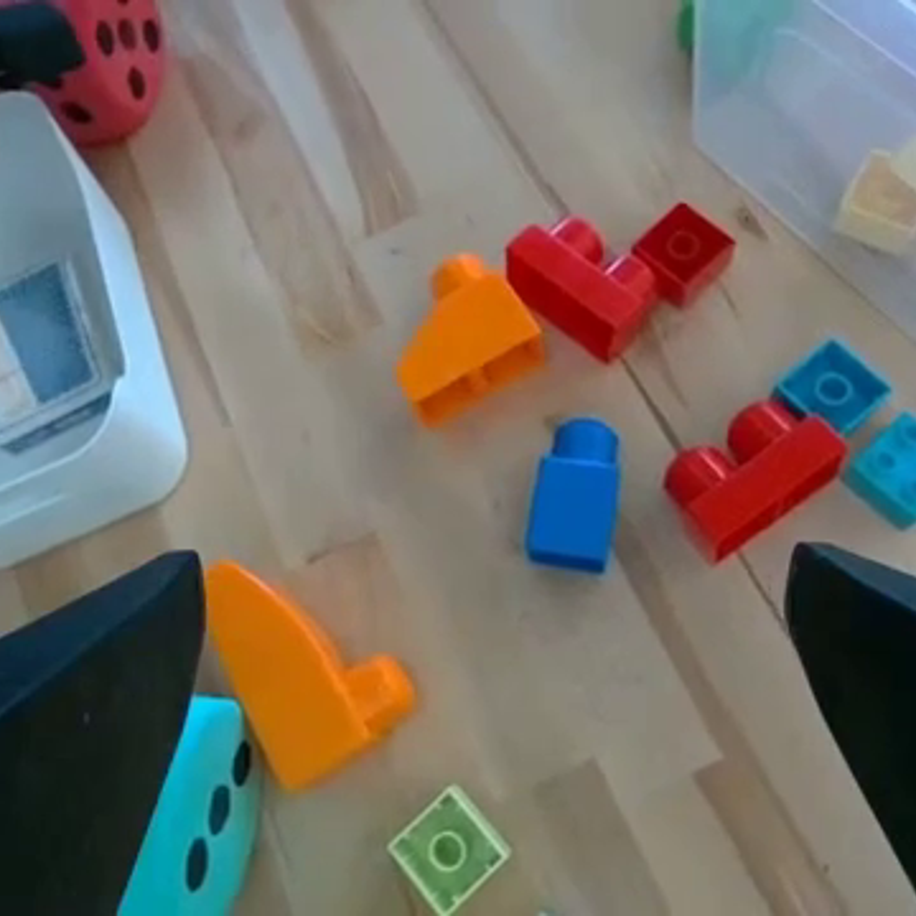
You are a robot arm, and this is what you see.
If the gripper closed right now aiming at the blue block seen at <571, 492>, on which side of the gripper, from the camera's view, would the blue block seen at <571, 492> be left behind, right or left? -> right
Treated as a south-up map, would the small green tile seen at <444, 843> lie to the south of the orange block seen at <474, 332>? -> no
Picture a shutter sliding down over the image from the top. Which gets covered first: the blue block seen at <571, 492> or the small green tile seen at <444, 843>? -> the blue block
